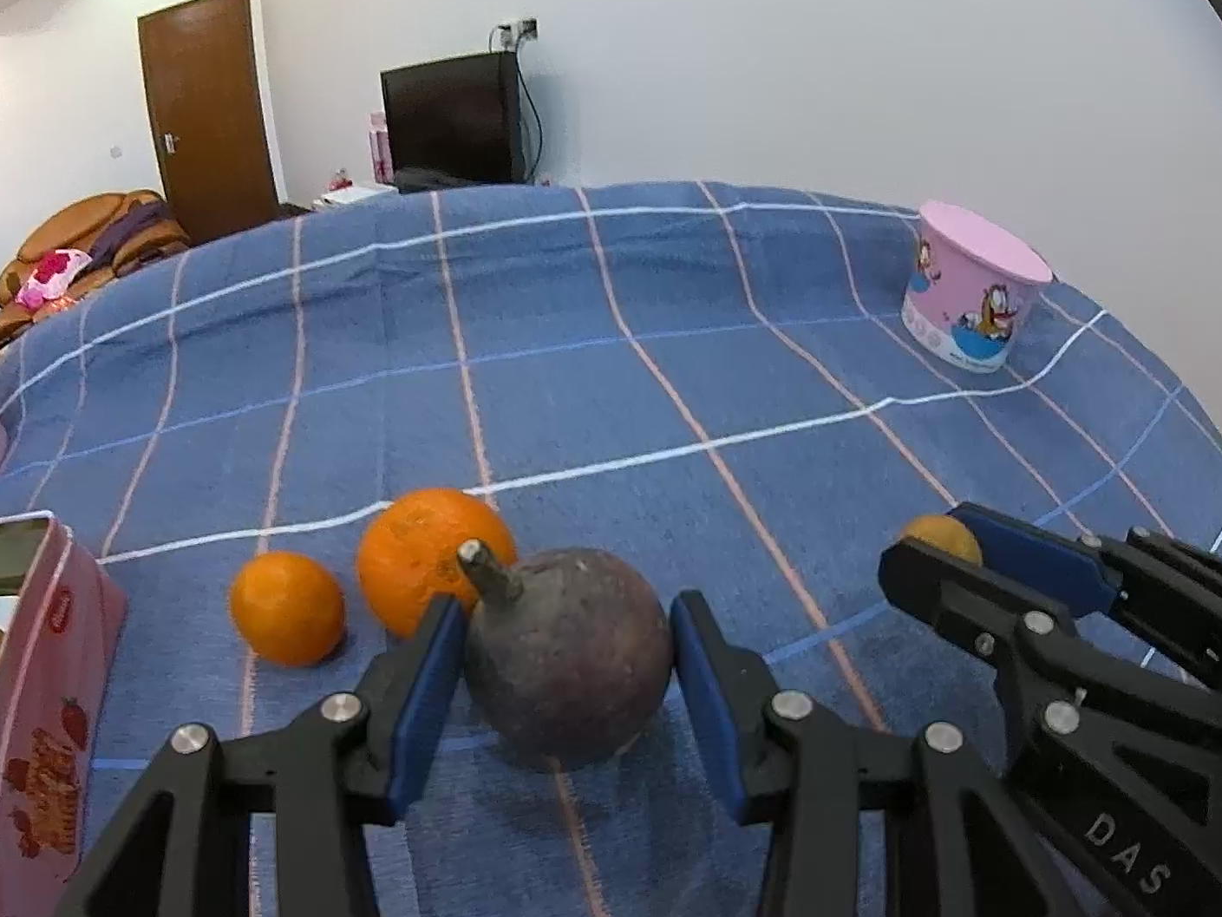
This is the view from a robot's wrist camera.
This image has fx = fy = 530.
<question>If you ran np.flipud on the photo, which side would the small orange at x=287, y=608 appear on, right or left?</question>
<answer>left</answer>
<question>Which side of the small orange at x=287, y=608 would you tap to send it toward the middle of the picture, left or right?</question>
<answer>left</answer>
